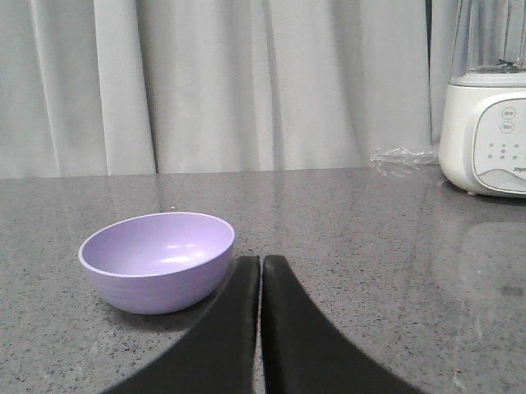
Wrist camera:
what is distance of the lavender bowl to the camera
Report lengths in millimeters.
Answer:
Approx. 400 mm.
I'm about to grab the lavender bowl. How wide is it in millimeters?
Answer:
Approx. 113 mm.
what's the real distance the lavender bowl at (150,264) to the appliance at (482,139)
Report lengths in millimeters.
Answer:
Approx. 466 mm.
